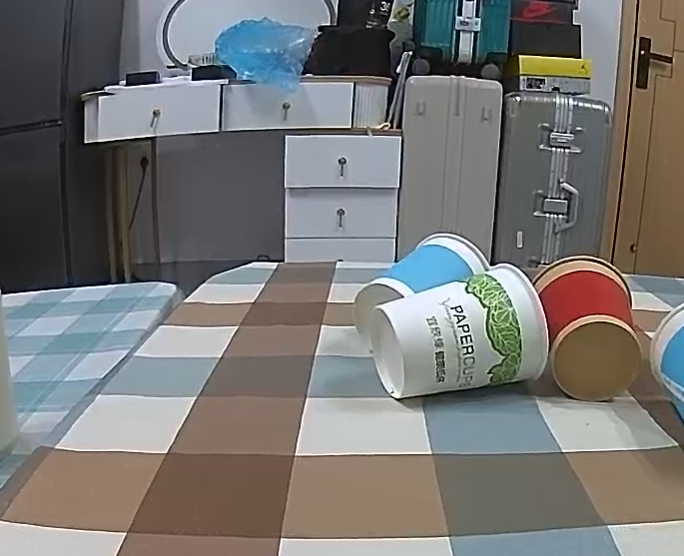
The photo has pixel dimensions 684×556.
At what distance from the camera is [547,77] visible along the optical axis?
2.142 m

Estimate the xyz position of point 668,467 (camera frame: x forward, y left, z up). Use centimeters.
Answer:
(26.7, -16.3, -9.3)

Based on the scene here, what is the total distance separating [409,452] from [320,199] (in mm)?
1860

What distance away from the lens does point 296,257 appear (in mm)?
2184

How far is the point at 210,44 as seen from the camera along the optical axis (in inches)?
101.09

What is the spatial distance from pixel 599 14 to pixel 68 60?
7.769ft

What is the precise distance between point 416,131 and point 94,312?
139.9 centimetres

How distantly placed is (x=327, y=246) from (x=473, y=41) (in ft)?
2.908

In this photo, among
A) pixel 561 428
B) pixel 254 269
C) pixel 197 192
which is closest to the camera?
pixel 561 428

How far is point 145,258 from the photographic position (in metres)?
2.787

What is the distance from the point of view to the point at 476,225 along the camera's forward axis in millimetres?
2095

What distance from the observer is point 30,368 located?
0.701 meters

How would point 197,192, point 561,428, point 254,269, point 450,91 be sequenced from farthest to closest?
point 197,192 → point 450,91 → point 254,269 → point 561,428

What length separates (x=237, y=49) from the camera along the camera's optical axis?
2075 mm

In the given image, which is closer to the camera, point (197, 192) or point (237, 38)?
point (237, 38)

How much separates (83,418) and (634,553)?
0.322m

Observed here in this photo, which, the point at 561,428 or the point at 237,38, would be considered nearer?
the point at 561,428

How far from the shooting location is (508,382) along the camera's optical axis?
14.08 inches

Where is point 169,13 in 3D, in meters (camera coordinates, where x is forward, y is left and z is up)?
(2.538, 0.826, 1.205)

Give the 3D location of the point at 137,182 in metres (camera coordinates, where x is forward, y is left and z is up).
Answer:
(2.725, 0.954, 0.465)

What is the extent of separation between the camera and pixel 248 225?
2710 mm

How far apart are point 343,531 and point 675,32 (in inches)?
129.04

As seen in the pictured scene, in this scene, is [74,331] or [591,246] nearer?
[74,331]
